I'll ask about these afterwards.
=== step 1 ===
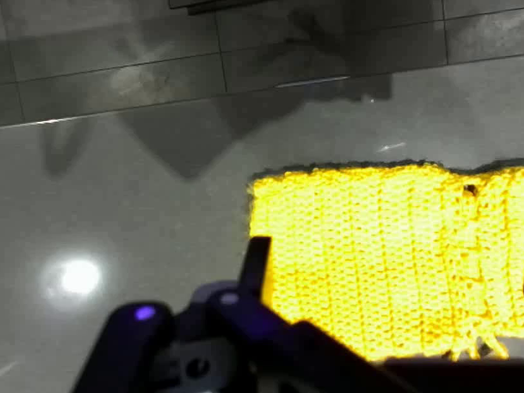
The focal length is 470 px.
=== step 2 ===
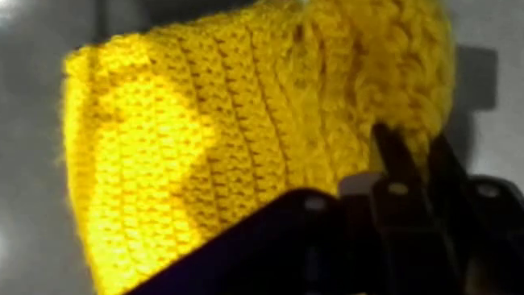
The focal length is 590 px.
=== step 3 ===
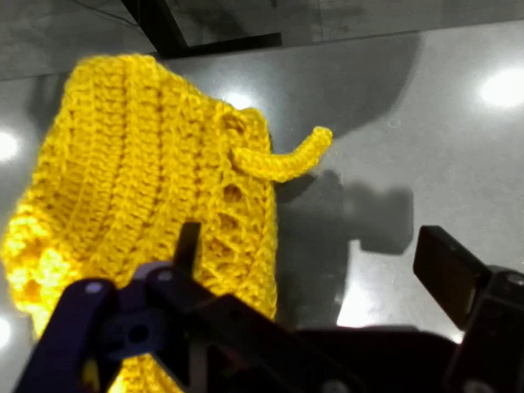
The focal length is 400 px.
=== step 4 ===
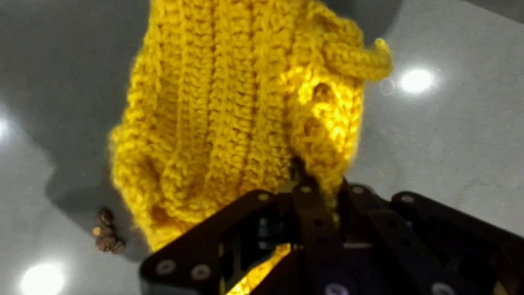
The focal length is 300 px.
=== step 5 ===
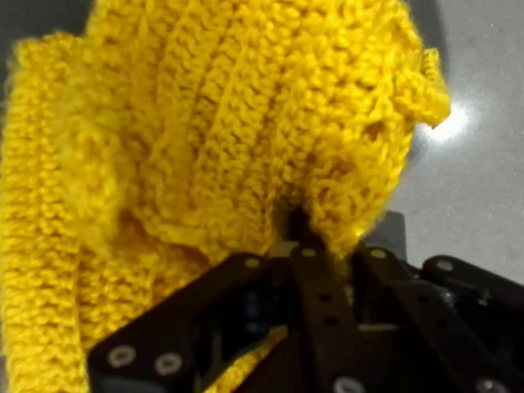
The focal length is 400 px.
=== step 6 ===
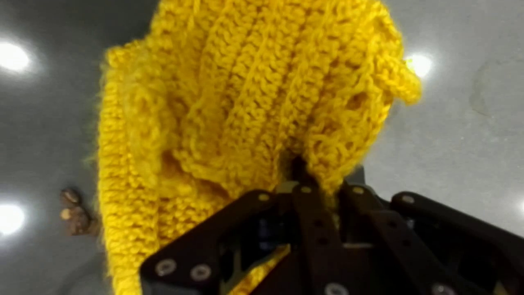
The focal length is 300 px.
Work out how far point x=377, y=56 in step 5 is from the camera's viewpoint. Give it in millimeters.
134 mm
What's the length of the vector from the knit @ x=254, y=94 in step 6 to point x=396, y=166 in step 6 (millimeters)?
107 mm
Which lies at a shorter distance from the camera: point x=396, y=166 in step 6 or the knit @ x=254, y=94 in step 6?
the knit @ x=254, y=94 in step 6
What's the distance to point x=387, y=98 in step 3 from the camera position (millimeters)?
252 mm
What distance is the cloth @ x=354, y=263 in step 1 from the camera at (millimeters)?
395 mm
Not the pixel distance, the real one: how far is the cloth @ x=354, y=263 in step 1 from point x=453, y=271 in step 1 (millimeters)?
82 mm
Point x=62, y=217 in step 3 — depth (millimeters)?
197 mm
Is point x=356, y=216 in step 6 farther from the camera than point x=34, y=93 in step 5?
no
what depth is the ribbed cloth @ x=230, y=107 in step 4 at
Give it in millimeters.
157 mm
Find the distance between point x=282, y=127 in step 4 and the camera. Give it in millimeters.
151 mm
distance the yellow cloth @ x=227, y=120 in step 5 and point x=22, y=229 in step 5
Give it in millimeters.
89 mm
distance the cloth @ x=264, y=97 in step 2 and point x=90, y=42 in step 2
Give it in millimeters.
172 mm
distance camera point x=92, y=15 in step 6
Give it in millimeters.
172 mm
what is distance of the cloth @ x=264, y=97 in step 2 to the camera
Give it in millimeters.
229 mm
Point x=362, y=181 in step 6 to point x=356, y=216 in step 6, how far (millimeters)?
75 mm
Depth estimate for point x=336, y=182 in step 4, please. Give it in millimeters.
137 mm
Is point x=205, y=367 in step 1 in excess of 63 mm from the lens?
yes
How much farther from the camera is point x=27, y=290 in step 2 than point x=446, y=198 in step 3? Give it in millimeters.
127 mm
